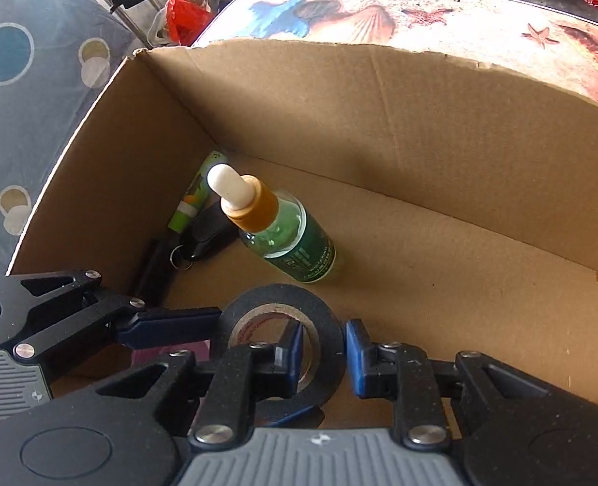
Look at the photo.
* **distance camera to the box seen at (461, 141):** 13.2 centimetres
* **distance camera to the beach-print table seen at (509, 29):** 22.7 centimetres
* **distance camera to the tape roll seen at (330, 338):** 13.5 centimetres
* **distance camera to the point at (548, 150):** 10.5 centimetres
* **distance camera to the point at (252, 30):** 34.2 centimetres
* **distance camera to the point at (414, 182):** 18.2 centimetres
